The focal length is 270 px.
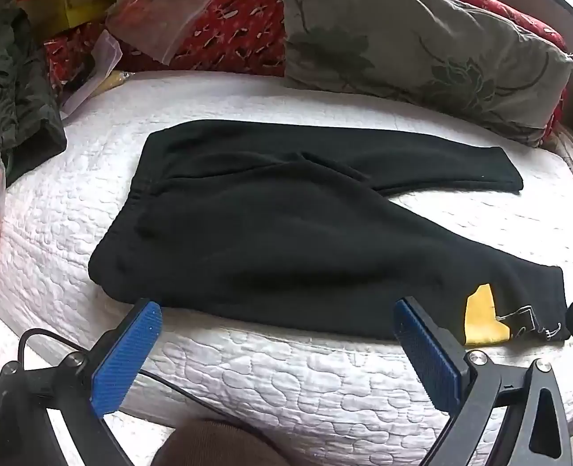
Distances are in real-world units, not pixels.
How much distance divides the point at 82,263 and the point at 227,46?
1.796 feet

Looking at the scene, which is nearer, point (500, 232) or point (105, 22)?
point (500, 232)

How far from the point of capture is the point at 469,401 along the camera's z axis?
0.049 m

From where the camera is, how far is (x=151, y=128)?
0.358 meters

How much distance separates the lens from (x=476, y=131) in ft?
1.366

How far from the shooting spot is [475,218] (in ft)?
0.907

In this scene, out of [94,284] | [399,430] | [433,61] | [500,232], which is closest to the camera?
[399,430]

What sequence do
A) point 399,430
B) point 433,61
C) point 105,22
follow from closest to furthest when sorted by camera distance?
point 399,430
point 433,61
point 105,22

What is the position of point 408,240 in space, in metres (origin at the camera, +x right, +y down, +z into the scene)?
(0.113, 0.008, 0.237)

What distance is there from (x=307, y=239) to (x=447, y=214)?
17.7cm

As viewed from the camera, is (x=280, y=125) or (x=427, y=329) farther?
(x=280, y=125)

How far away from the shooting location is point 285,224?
0.234m

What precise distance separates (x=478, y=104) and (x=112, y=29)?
88.6 cm

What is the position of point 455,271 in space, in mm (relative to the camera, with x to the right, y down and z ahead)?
(160, 38, 225)

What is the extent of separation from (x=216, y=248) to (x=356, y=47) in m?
0.430

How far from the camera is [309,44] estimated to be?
41.9 centimetres

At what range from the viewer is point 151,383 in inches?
7.35

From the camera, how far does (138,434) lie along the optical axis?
17.5 cm

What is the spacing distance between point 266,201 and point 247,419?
189 mm

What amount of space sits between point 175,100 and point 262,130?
227 mm

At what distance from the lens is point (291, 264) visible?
8.29 inches

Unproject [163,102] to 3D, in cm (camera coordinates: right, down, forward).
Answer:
(-22.3, -23.5, 42.1)

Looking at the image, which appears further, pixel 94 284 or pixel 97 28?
pixel 97 28
